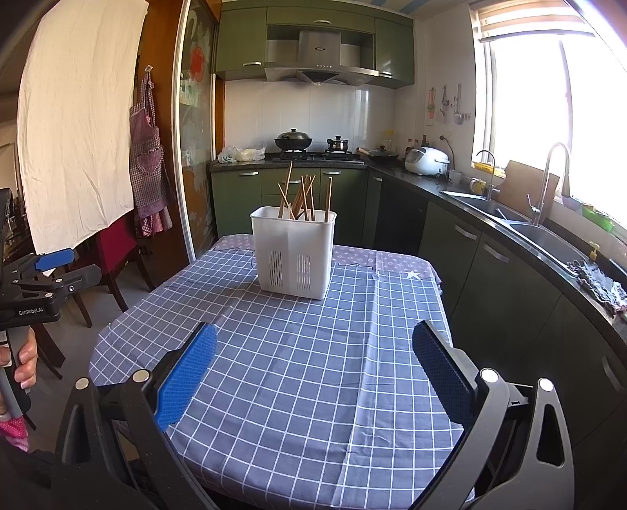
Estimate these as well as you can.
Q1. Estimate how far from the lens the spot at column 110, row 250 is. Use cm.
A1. Looks like 101.2 centimetres.

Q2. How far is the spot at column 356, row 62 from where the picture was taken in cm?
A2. I'd estimate 176.7 centimetres.

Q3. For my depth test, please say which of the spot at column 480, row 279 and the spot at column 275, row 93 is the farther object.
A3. The spot at column 275, row 93, I'd say.

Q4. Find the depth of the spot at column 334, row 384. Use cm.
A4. The depth is 29.4 centimetres.

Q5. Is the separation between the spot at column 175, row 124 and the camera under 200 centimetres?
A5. Yes

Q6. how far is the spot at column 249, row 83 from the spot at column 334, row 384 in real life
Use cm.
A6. My estimate is 245.4 centimetres.

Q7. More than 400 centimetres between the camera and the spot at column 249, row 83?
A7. No

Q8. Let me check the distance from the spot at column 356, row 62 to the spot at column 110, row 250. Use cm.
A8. Best guess: 256.8 centimetres.

